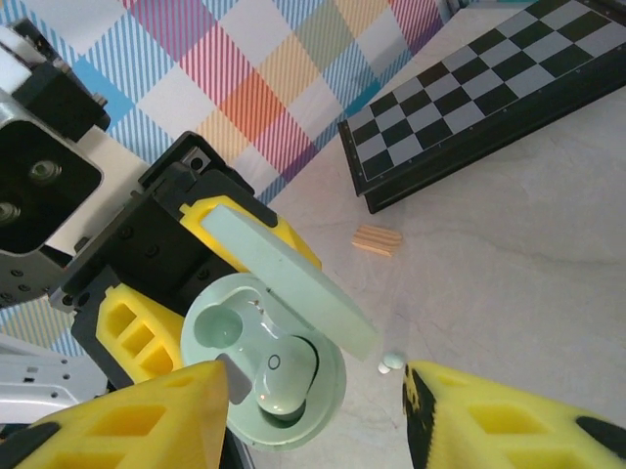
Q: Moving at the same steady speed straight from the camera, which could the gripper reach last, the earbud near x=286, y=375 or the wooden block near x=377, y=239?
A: The wooden block
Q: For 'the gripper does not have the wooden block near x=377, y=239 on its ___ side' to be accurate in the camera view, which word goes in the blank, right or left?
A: Left
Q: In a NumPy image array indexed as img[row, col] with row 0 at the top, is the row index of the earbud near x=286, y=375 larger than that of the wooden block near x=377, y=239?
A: Yes
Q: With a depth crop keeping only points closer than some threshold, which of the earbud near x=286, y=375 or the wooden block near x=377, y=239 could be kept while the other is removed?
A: The earbud
